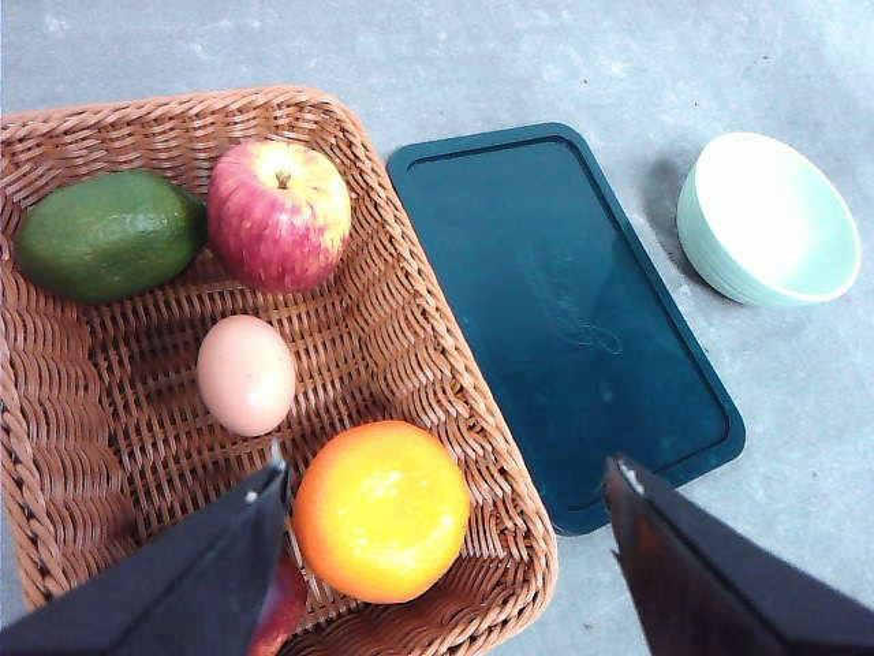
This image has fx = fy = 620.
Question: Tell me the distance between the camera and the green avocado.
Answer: It's roughly 28.0 centimeters from the lens.

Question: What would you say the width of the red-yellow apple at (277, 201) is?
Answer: The red-yellow apple at (277, 201): about 6.7 centimeters.

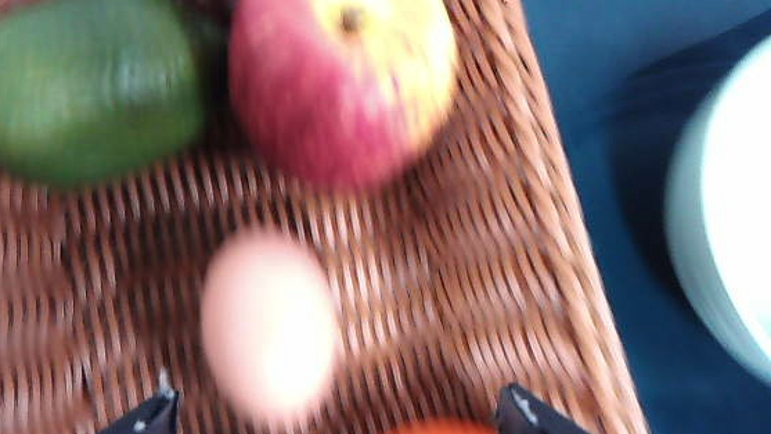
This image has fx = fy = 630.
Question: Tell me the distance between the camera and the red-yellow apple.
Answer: It's roughly 17.2 centimeters from the lens.

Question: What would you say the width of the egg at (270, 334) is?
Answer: The egg at (270, 334): about 4.3 centimeters.

